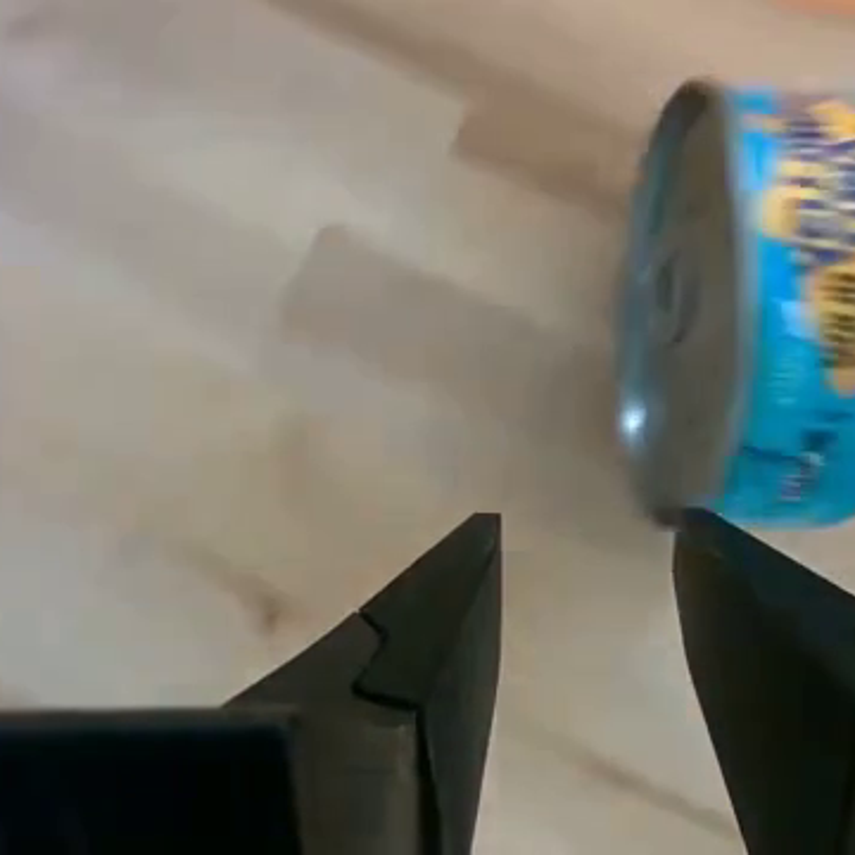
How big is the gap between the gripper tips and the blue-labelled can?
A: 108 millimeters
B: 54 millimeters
B

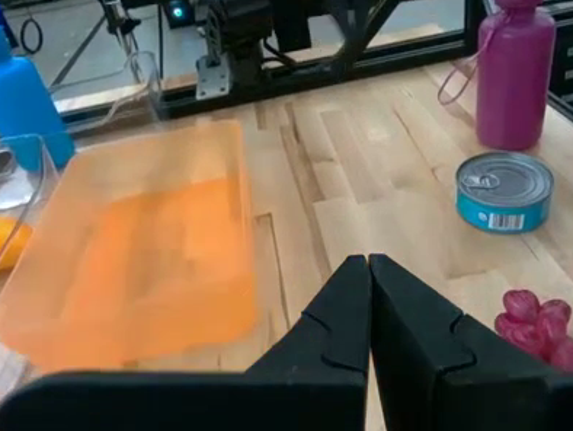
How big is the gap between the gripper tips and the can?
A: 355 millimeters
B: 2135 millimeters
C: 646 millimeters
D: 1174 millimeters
A

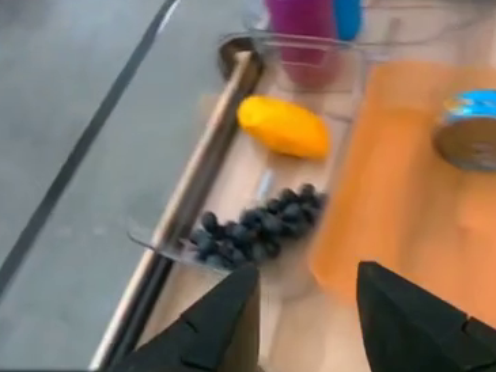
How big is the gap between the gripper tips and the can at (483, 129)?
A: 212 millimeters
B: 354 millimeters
B

